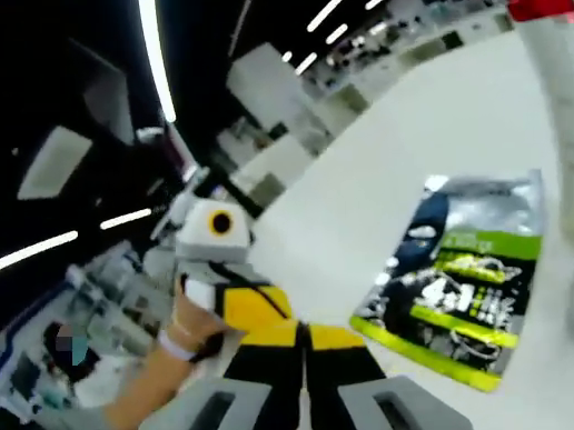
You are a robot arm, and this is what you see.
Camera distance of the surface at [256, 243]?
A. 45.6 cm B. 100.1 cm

A

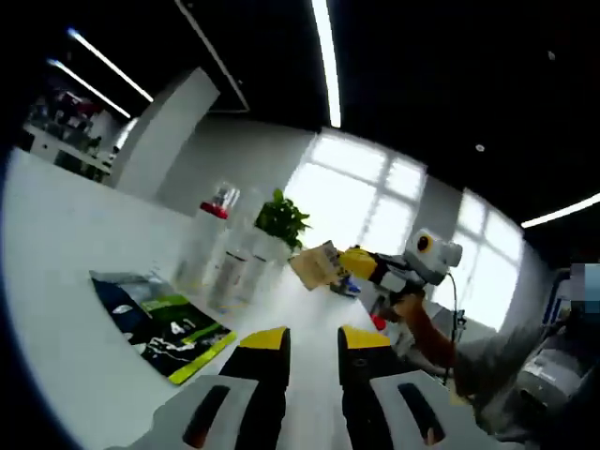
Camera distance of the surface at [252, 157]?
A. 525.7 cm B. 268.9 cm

B

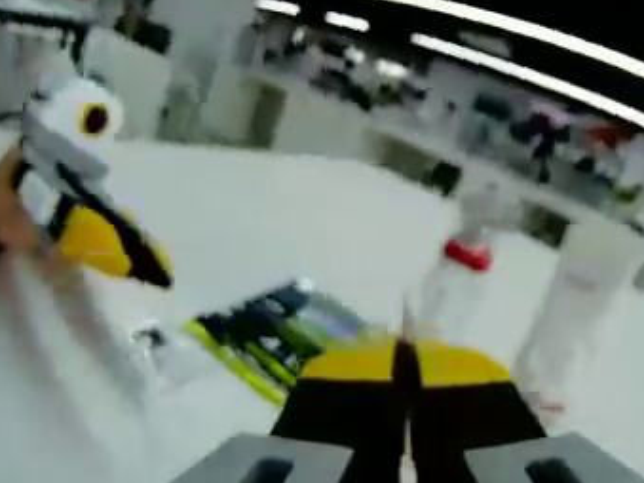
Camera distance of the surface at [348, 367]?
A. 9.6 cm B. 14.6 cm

A

